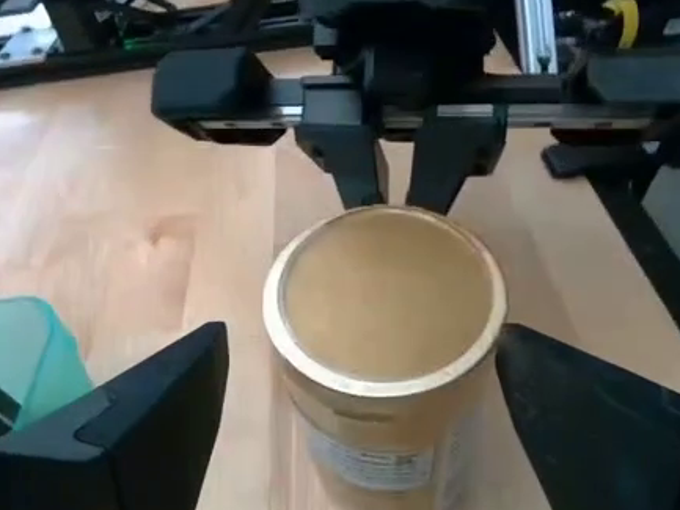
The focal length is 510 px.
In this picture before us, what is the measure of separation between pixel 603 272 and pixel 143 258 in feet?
0.81

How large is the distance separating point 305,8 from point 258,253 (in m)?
0.17

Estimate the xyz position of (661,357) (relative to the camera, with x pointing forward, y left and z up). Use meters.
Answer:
(0.222, -0.138, -0.044)

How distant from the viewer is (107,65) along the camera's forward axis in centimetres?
45.1

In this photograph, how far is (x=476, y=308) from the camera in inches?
4.58

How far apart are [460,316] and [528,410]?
27mm

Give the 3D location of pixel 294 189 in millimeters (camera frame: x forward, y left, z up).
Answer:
(323, 29, 42)

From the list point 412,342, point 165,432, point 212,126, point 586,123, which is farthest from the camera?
point 212,126

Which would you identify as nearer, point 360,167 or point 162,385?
point 162,385

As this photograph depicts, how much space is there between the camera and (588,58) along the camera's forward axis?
0.534 feet

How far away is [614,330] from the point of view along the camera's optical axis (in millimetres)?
233

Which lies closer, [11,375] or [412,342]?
[412,342]

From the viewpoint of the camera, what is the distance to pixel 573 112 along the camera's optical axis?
0.18 meters

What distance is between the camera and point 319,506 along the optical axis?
19.2 cm

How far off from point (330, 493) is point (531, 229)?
0.18 meters

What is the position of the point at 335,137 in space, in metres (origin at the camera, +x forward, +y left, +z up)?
(0.180, 0.002, 0.041)

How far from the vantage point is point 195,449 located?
85 mm

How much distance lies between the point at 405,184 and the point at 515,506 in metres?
0.19

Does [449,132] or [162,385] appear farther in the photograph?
[449,132]

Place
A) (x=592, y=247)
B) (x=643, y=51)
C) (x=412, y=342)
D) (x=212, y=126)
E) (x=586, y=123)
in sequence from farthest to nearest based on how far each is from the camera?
(x=592, y=247), (x=212, y=126), (x=586, y=123), (x=643, y=51), (x=412, y=342)

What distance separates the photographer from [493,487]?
0.19m

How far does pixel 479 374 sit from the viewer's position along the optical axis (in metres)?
0.11
